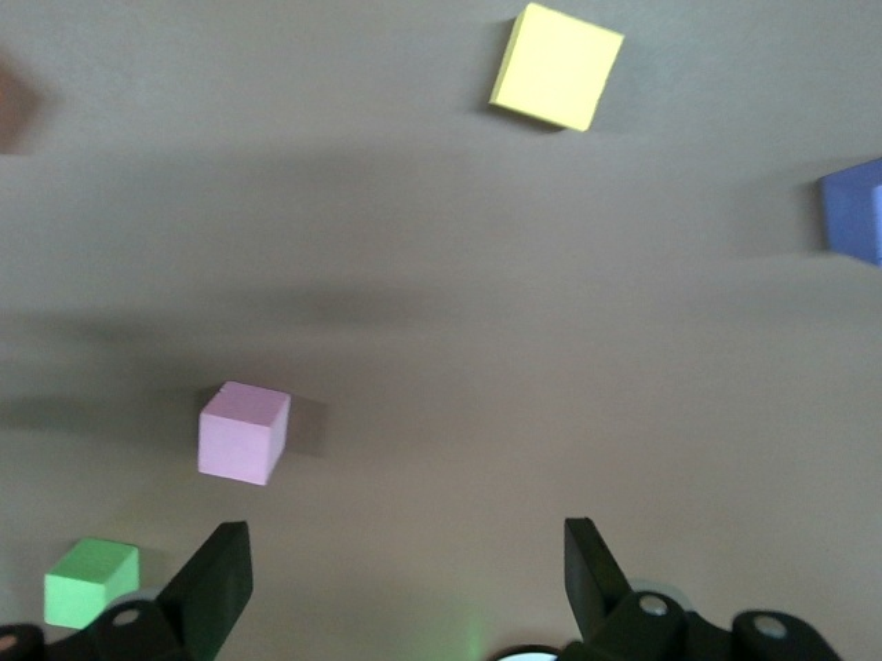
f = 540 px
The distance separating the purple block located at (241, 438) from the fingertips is 323 millimetres.
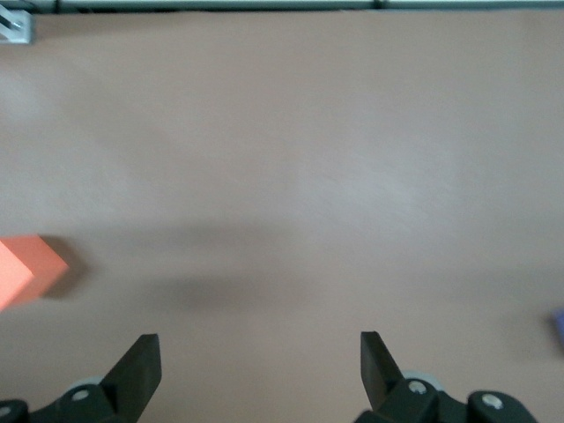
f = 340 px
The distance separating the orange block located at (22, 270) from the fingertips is 365 millimetres.
